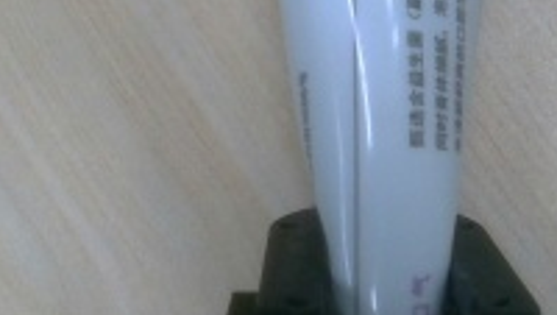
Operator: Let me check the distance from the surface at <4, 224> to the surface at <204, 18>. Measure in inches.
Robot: Approximately 2.3 inches
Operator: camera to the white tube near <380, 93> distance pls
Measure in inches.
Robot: Approximately 3.0 inches
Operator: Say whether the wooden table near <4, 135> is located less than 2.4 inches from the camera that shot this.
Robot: No
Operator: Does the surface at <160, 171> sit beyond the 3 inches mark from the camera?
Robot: Yes
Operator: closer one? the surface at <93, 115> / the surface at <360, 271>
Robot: The surface at <360, 271>
